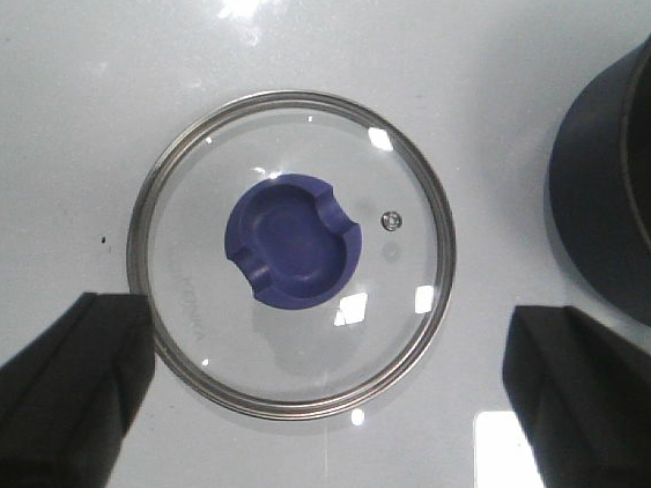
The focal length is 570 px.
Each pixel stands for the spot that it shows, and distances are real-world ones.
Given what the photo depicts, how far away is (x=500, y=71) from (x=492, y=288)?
12.3 cm

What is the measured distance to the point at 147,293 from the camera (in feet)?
0.982

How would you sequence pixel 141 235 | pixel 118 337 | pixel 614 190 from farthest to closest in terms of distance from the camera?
pixel 141 235 > pixel 614 190 > pixel 118 337

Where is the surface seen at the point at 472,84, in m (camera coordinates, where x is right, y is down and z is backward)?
(0.083, -0.090, -0.318)

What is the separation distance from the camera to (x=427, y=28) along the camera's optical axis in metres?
0.318

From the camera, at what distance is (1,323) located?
0.300 meters

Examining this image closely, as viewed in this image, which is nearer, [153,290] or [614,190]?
[614,190]

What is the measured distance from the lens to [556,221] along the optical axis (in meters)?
0.311

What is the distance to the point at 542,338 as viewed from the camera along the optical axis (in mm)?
99

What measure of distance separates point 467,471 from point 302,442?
0.088m

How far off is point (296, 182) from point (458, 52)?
13.6cm

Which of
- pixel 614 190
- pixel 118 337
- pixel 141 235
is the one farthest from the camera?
pixel 141 235

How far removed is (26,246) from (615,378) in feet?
0.966

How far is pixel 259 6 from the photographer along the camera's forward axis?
0.315 m

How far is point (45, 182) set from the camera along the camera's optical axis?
1.001ft

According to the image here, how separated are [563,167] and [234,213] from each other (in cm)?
17.2

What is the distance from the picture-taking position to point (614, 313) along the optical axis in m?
0.315

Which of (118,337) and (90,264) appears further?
(90,264)

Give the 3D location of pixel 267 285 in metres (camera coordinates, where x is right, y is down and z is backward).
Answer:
(-0.025, 0.018, -0.253)

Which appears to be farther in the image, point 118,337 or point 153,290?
point 153,290

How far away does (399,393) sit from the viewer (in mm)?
308

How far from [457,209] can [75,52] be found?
226mm

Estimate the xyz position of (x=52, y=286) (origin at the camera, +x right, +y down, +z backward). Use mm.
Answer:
(-142, 22, -302)
